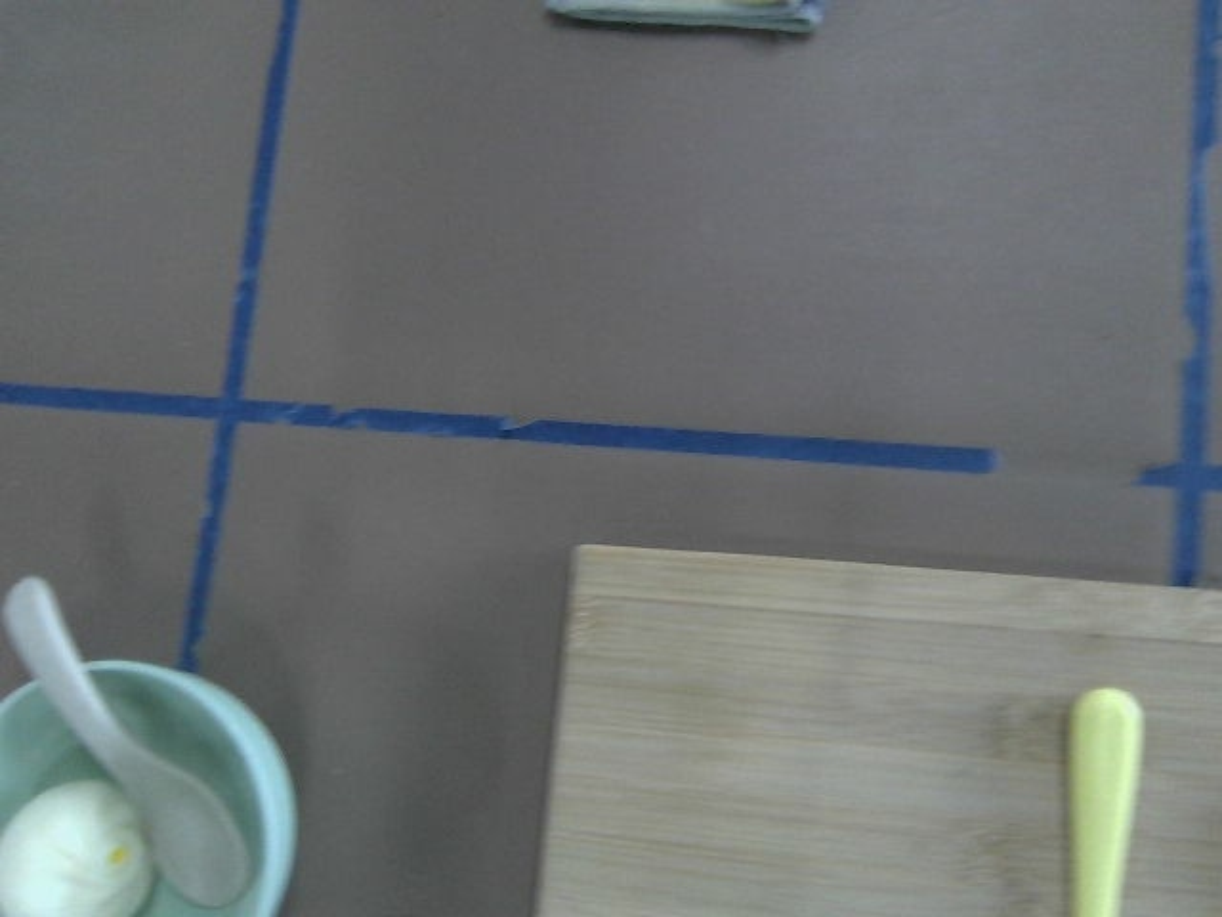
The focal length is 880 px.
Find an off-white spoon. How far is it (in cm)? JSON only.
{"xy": [201, 858], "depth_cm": 34.7}
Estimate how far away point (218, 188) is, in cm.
40.8
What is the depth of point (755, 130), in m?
0.378
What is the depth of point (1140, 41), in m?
0.361
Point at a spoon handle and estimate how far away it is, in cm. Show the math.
Pixel: (1104, 721)
Edges: (1072, 802), (1135, 802)
Size in the image = 1135 − 1072 = 63 px
True size ≈ 2.1 cm
Distance = focal length × true size ÷ size in the image = 880 × 2.1 ÷ 63 = 29.3 cm
